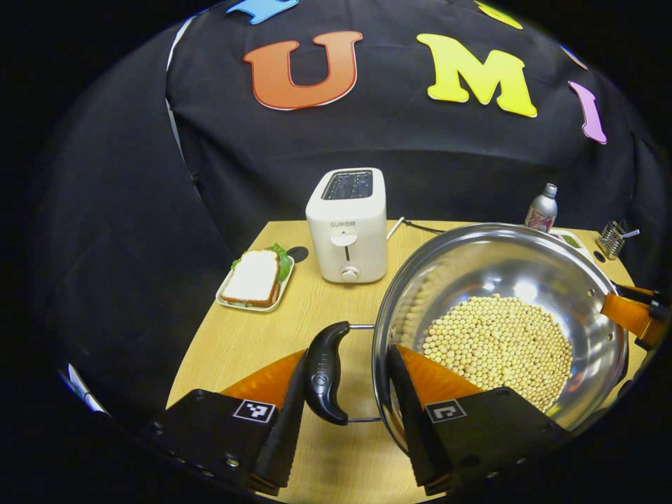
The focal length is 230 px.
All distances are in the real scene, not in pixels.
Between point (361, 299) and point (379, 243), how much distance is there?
11.1cm

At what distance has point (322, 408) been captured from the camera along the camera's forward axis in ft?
0.314

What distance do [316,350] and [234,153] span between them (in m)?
0.611

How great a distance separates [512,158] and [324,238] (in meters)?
0.596

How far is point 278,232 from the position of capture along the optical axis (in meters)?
0.552

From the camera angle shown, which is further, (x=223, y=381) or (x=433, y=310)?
(x=223, y=381)

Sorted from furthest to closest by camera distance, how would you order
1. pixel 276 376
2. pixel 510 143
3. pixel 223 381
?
pixel 510 143, pixel 223 381, pixel 276 376

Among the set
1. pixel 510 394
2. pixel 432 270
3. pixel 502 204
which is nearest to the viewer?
pixel 510 394

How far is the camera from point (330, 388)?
0.348 feet

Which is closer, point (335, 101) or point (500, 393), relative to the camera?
point (500, 393)

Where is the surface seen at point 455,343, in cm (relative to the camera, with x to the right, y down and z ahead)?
(11.5, 10.2, 18.0)

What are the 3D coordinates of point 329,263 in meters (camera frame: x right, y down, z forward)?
(-0.011, 0.021, 0.362)

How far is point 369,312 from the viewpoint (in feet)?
1.106

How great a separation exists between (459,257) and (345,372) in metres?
0.221

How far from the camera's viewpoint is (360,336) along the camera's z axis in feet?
1.000

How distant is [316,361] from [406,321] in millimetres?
96

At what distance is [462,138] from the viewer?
1.452ft

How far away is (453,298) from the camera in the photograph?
21.3 centimetres

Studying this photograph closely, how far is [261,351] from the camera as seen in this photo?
0.986 ft

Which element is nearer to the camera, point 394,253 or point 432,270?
point 432,270

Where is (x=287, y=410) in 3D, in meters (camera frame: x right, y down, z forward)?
(-0.024, 0.077, 0.072)

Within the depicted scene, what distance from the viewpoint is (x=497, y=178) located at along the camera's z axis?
48.9 centimetres

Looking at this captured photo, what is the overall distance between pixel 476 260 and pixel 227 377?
1.272 ft
